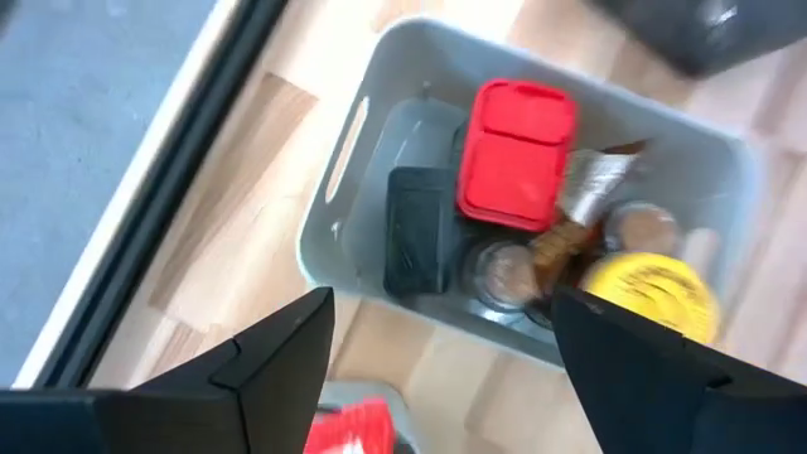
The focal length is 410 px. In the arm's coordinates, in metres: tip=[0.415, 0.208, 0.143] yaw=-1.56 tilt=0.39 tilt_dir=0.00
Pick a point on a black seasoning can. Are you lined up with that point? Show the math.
Black seasoning can: pixel (419, 233)
Spot straight below the gripper: (430, 282)
Gap right in the image ≈ -0.005 m
Gap up in the image ≈ 0.021 m
Image right, in the arm's axes = (cos(yaw), sin(yaw)) = (cos(-1.56), sin(-1.56)) = (0.011, -1.000)
Image up, in the arm's axes = (-sin(yaw), cos(yaw)) = (1.000, 0.011)
Move = gap right × image right + gap up × image up = -0.005 × (0.011, -1.000) + 0.021 × (1.000, 0.011) = (0.021, 0.005) m
New position = tip + move = (0.415, 0.208) + (0.021, 0.005) = (0.436, 0.213) m
Length of the move = √(0.021² + 0.005²) = 0.022 m
Lined up (within 0.02 m)? 0.022 ≥ 0.02, so no
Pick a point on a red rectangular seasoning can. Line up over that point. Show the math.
Red rectangular seasoning can: pixel (516, 154)
Spot straight below the gripper: (430, 282)
Gap right in the image ≈ 0.039 m
Gap up in the image ≈ 0.056 m
Image right, in the arm's axes = (cos(yaw), sin(yaw)) = (cos(-1.56), sin(-1.56)) = (0.011, -1.000)
Image up, in the arm's axes = (-sin(yaw), cos(yaw)) = (1.000, 0.011)
Move = gap right × image right + gap up × image up = 0.039 × (0.011, -1.000) + 0.056 × (1.000, 0.011) = (0.056, -0.038) m
New position = tip + move = (0.415, 0.208) + (0.056, -0.038) = (0.471, 0.170) m
Length of the move = √(0.056² + (-0.038)²) = 0.068 m
Lined up before the move (within 0.02 m)? 0.068 ≥ 0.02, so no
